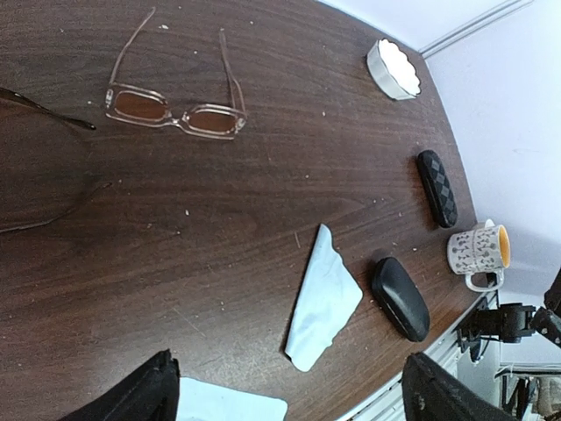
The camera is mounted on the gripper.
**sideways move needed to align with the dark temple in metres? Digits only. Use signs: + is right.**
-0.230

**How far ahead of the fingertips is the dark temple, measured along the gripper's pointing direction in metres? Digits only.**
0.162

